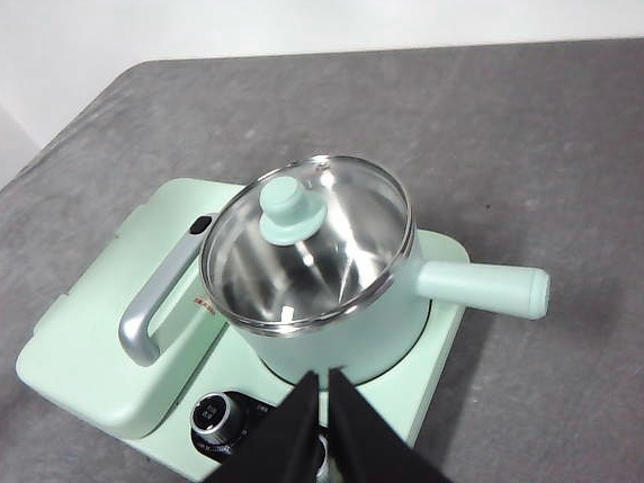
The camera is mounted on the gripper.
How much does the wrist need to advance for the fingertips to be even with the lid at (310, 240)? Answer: ~8.7in
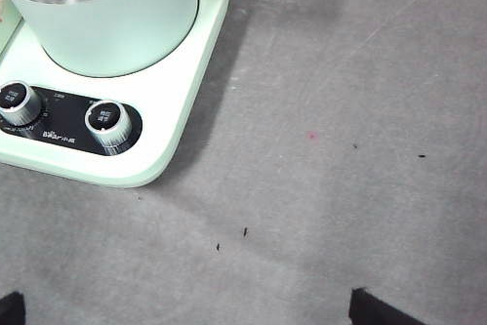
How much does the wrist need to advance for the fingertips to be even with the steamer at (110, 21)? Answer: ~10.1in
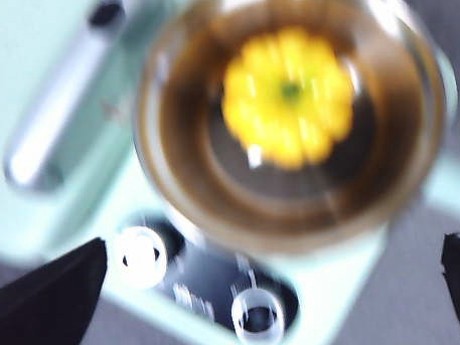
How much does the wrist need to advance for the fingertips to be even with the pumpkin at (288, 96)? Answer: ~5.8in
